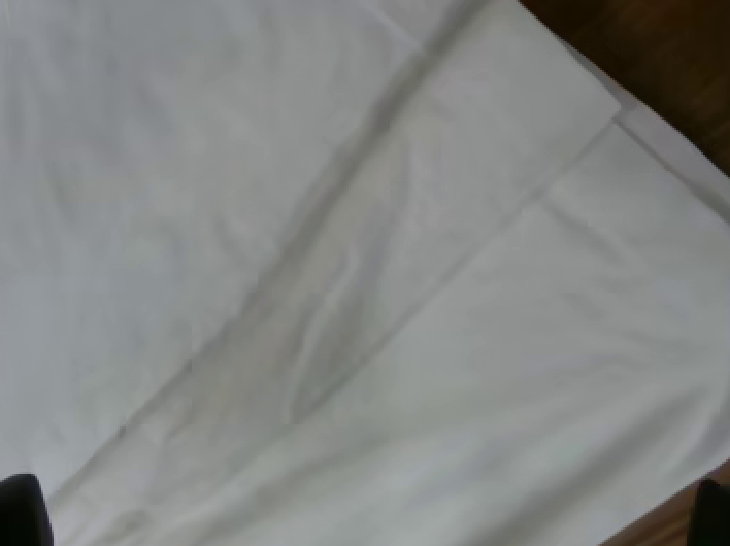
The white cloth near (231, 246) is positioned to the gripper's left.
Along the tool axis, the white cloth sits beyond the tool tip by 135 millimetres.
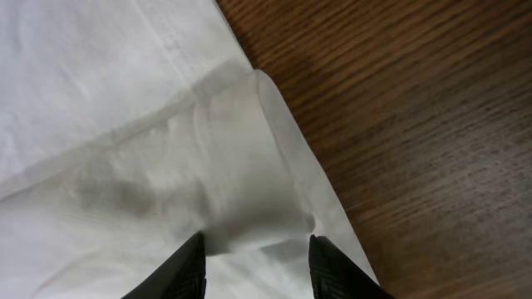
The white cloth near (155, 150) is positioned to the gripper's left.
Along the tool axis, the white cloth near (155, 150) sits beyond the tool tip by 24 millimetres.
